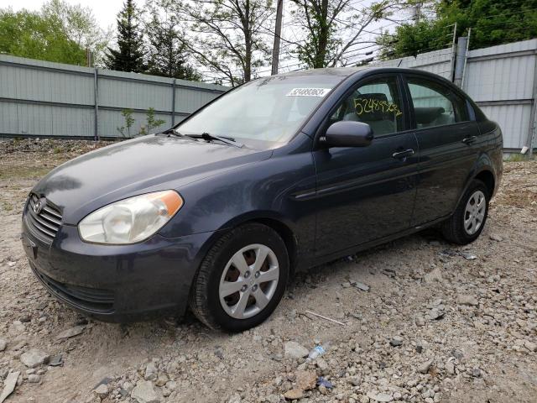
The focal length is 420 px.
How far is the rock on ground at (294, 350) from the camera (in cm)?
237.3
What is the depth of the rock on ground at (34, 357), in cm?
227.5
